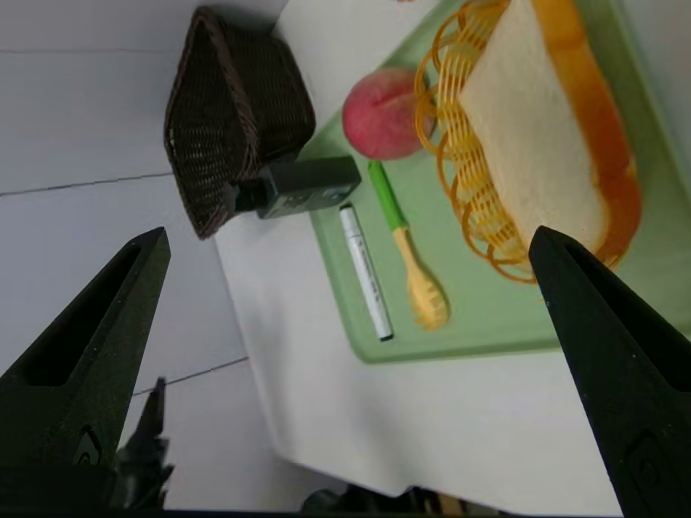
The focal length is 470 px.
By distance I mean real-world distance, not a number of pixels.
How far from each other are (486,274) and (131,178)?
77.0 centimetres

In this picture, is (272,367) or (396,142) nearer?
(396,142)

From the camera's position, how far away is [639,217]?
23.2 centimetres

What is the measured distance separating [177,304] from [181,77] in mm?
461

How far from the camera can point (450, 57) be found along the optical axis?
31.8 centimetres

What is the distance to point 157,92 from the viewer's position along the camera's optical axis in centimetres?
65.1

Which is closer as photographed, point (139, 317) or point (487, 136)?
point (139, 317)

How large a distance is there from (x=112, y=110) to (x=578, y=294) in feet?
2.35

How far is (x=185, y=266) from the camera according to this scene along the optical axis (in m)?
0.92

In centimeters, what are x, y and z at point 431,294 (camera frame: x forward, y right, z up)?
(42.2, 7.5, -3.1)

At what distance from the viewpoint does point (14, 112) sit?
1.922ft

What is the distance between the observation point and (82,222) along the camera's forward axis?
846mm

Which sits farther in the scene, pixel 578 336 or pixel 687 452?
pixel 578 336

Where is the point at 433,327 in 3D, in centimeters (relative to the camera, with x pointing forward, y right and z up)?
(42.8, 7.7, -6.1)

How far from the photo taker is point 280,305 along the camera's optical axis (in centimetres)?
73.8

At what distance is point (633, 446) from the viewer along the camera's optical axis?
8.1 centimetres

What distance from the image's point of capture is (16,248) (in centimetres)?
78.2

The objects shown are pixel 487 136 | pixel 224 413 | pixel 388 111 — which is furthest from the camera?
pixel 224 413

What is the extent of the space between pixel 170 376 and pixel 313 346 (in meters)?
0.36

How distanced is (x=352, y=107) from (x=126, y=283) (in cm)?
30.3

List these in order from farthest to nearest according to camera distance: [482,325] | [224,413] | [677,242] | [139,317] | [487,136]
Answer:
[224,413] > [482,325] > [487,136] > [677,242] > [139,317]

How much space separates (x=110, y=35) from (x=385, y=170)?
348mm

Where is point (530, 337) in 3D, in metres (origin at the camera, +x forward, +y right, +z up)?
(0.363, 0.137, -0.059)
